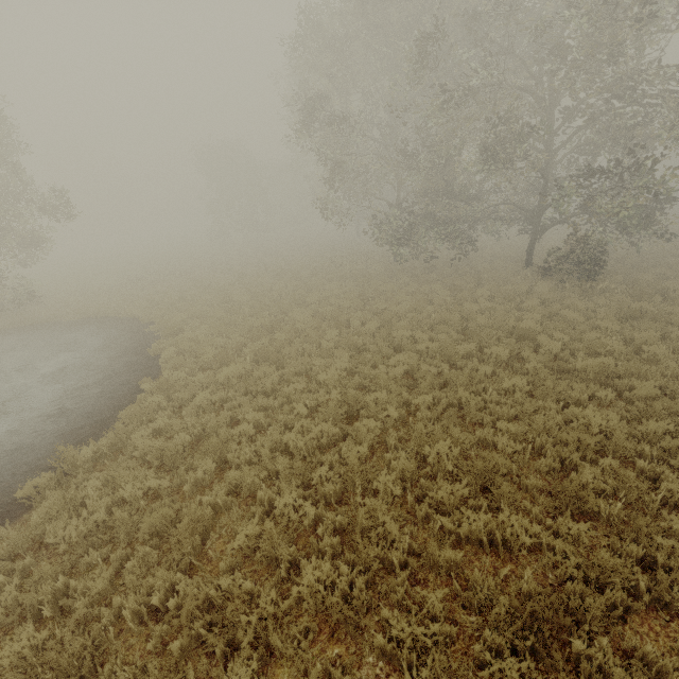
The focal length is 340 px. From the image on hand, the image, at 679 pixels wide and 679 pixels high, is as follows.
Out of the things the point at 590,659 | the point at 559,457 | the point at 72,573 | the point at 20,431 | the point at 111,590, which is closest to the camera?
the point at 590,659

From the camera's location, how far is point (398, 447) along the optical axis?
6.91 metres

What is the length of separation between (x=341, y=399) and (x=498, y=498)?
149 inches

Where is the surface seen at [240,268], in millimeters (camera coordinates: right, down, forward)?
(-7716, -5488, 26406)

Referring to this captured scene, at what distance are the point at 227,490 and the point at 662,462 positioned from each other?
24.3 ft

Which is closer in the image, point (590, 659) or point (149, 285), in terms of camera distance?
point (590, 659)

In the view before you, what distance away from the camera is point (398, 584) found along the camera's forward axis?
14.5 ft

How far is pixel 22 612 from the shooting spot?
14.2ft

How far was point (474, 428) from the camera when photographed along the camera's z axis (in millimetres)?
7453

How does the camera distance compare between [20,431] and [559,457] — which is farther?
[20,431]

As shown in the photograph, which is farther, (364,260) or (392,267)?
(364,260)

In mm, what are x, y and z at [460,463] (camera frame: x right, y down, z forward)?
(2259, 2298, 6312)

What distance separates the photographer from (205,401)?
8.32 m

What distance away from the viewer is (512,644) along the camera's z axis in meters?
3.74

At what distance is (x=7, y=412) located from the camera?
9.80 m

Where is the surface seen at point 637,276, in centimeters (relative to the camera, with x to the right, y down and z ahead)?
(1409, -299, 1608)

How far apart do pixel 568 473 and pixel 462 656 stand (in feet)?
12.1

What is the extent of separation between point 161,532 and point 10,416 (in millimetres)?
7615

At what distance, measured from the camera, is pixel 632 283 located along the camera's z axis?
1496cm

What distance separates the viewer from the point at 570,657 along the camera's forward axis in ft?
12.3

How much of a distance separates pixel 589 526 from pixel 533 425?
7.06 ft

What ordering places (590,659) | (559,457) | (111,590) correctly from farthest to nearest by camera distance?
(559,457), (111,590), (590,659)
